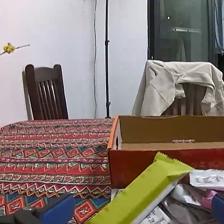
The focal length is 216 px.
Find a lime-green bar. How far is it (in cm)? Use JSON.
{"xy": [134, 210], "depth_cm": 22.1}
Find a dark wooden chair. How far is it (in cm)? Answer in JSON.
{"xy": [46, 92], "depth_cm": 101.6}
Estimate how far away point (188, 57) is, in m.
2.103
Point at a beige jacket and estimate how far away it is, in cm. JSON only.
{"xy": [180, 86], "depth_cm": 128.6}
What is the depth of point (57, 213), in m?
0.111
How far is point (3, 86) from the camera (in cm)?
66.4
